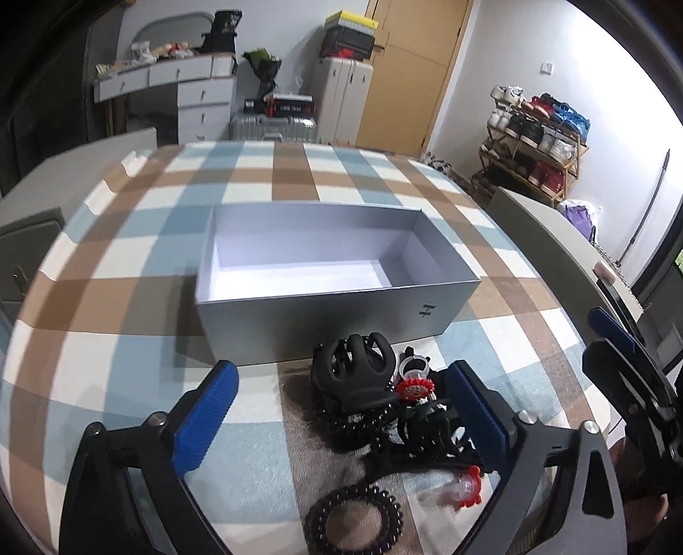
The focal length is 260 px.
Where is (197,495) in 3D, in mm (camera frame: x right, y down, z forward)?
(-80, 111, 95)

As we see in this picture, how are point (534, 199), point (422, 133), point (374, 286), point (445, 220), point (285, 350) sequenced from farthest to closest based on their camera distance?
1. point (422, 133)
2. point (534, 199)
3. point (445, 220)
4. point (374, 286)
5. point (285, 350)

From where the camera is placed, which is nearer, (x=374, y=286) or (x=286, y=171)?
(x=374, y=286)

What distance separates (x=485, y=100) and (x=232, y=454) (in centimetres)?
243.4

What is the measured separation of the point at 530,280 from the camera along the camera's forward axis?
319mm

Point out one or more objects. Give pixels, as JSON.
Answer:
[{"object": "black bead bracelet", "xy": [354, 521]}]

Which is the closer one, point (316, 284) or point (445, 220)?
point (316, 284)

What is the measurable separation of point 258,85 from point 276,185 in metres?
1.744

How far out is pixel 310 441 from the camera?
0.135 m

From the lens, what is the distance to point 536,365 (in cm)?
20.8

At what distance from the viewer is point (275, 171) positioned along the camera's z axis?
1.235 ft

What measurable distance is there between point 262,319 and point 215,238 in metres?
0.098

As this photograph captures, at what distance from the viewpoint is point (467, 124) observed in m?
1.720

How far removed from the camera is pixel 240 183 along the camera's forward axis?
330 millimetres

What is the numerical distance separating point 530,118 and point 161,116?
92.35 inches

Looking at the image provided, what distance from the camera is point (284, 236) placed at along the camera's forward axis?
0.208 metres

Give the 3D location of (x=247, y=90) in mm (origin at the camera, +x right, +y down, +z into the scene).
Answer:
(-674, -1433, 1371)

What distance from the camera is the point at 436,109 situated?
1.889 metres
